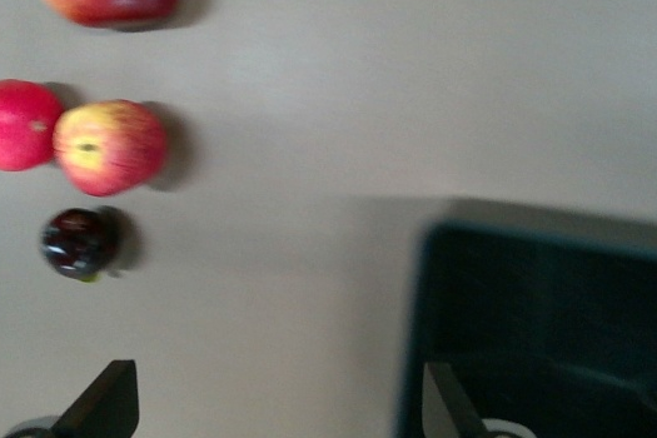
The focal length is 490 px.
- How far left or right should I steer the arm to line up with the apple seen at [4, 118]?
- left: 8.8 in
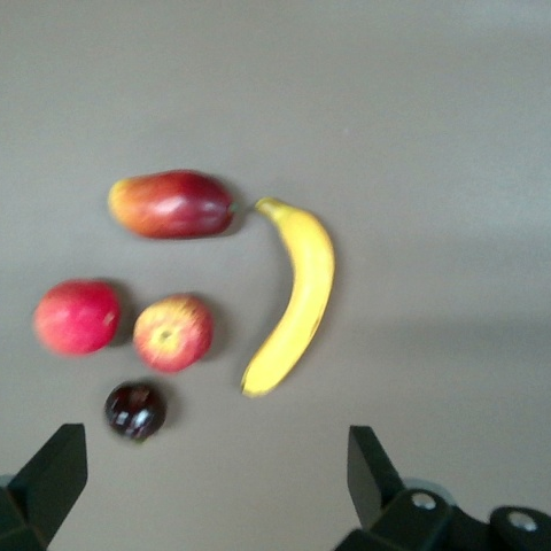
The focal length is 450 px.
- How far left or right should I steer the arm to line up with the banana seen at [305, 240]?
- right: 2.6 in
